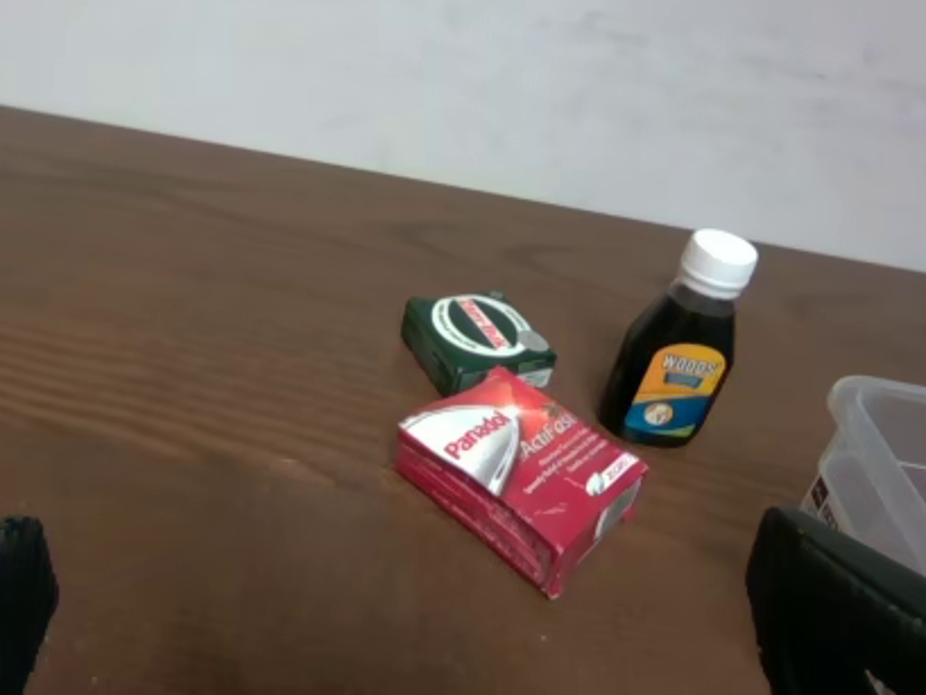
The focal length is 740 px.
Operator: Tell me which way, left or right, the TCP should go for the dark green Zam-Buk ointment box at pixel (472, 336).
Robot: Right
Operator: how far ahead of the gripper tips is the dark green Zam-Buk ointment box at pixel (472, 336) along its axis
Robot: 26.8 centimeters
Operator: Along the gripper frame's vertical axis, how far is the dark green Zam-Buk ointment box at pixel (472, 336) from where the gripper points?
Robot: 12.1 centimeters down
